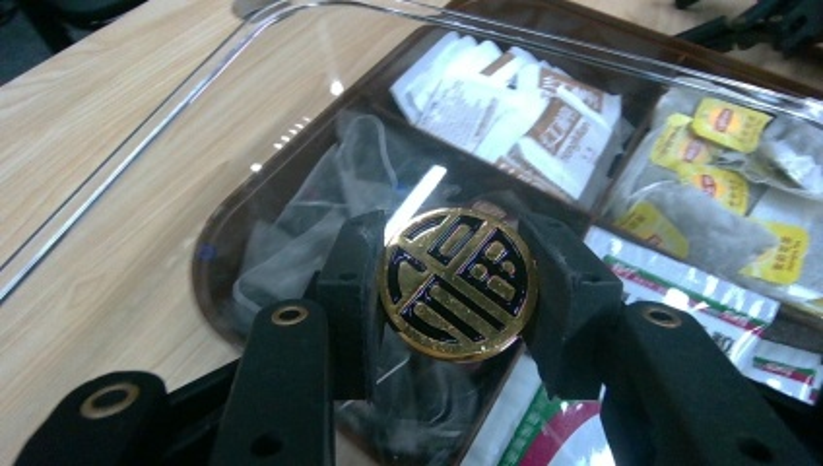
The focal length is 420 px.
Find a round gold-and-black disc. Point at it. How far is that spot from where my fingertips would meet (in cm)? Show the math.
Where the fingertips would meet: at (449, 257), depth ≈ 11.2 cm
Round gold-and-black disc: at (459, 270), depth ≈ 9.2 cm
Forward = object depth - fingertip depth = 9.2 - 11.2 = -2.0 cm
Right of the fingertips ≈ 0.0 cm
Down from the fingertips ≈ 0.2 cm
Distance = √(forward² + right² + down²) = √((-2.0)² + 0.0² + 0.2²) = 2.0 cm
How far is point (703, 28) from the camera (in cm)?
27.5
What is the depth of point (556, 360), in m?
0.080
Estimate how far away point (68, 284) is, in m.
0.220
